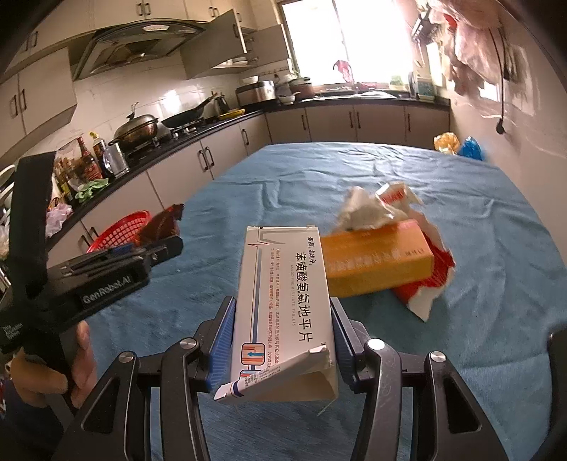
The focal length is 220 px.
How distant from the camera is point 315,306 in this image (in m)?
0.11

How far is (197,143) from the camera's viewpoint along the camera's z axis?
1.08 m

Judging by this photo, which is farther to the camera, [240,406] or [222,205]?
[222,205]

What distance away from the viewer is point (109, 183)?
71.2 cm

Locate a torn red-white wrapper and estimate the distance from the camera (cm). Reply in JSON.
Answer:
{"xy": [429, 284], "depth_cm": 15.4}

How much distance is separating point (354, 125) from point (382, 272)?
5.081ft

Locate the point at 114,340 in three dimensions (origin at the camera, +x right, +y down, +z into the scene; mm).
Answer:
(-189, 110, 177)

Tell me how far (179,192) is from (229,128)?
1.923 feet

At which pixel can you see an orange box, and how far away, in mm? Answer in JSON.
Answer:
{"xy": [376, 259], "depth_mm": 155}

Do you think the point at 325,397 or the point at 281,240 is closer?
the point at 325,397

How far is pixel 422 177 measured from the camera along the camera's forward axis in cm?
32.0

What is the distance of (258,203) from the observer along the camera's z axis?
342 mm

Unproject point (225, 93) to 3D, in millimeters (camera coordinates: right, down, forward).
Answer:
(-556, -1556, 1799)

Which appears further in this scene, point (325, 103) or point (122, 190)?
point (325, 103)

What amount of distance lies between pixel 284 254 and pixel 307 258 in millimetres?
15

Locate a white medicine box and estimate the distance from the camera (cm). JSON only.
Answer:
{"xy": [284, 305], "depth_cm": 11.1}

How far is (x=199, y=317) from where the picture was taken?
19.2 centimetres

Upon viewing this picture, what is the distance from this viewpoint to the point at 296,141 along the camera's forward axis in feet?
5.35

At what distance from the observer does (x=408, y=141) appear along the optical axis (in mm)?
1200

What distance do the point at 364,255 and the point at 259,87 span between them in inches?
71.54
